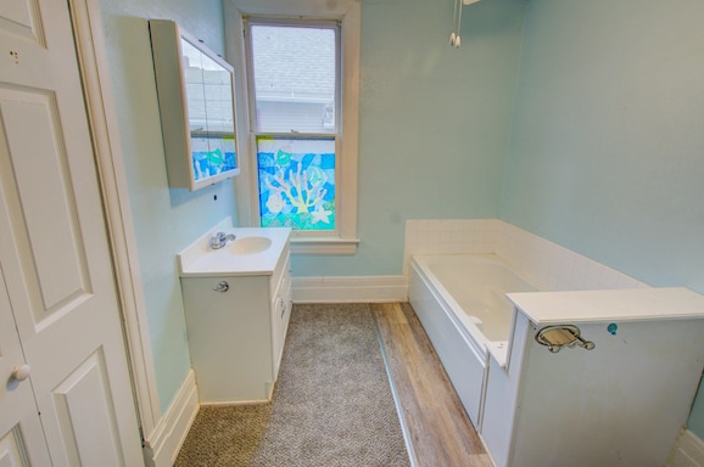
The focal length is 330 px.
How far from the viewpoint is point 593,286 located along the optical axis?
193 cm

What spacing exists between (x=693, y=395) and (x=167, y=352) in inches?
90.4

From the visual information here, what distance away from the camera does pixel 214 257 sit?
1.89 m

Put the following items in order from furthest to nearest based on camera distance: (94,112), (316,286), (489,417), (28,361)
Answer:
(316,286)
(489,417)
(94,112)
(28,361)

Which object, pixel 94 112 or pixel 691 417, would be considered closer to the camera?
pixel 94 112

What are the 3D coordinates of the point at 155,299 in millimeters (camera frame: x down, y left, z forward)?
(285, 844, 1434)

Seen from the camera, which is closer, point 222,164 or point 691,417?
point 691,417

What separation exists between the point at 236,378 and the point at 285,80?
2.17 m

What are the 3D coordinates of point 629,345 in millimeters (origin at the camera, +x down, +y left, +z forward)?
(445, -1094, 1303)

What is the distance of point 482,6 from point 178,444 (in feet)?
11.2

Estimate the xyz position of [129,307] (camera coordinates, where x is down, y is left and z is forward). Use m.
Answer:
(0.27, 0.82, 1.23)

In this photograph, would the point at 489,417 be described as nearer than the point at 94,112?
No

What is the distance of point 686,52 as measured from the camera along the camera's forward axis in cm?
141

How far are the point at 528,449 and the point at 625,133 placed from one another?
162 centimetres

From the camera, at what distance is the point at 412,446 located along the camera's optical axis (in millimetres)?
1613

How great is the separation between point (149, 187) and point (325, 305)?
74.7 inches

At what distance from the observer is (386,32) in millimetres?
2516

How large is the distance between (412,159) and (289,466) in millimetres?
2244

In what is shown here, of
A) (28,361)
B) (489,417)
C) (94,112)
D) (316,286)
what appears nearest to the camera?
(28,361)

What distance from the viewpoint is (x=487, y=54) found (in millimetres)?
2591

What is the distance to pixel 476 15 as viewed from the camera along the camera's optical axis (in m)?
2.50

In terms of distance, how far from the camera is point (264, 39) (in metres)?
2.56

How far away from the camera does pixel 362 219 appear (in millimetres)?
2881
